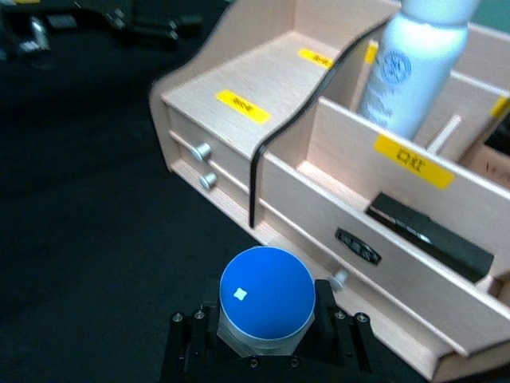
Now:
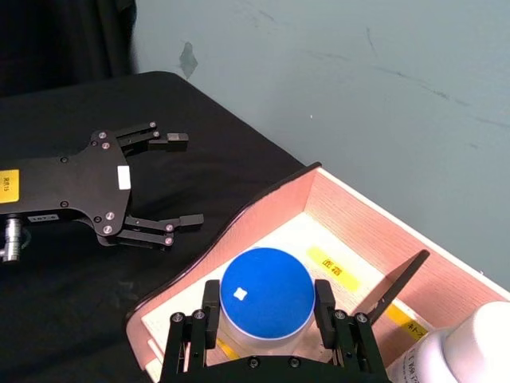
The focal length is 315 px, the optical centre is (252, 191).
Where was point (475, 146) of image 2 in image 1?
out of view
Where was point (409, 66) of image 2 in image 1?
out of view
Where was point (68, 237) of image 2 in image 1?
[86, 98]
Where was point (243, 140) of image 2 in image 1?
hidden
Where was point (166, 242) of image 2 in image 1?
[172, 35]
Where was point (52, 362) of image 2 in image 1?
[94, 173]
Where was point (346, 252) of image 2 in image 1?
[333, 51]
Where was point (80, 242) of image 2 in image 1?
[97, 101]
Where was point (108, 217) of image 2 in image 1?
[118, 13]
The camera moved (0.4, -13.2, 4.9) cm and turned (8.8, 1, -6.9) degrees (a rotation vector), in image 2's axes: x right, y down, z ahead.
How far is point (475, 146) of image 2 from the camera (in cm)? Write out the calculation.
Match in image 1: out of view, so can't triangulate
Depth: about 31.8 cm
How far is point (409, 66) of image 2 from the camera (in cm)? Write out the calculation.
Match in image 1: out of view, so can't triangulate
Depth: about 33.7 cm
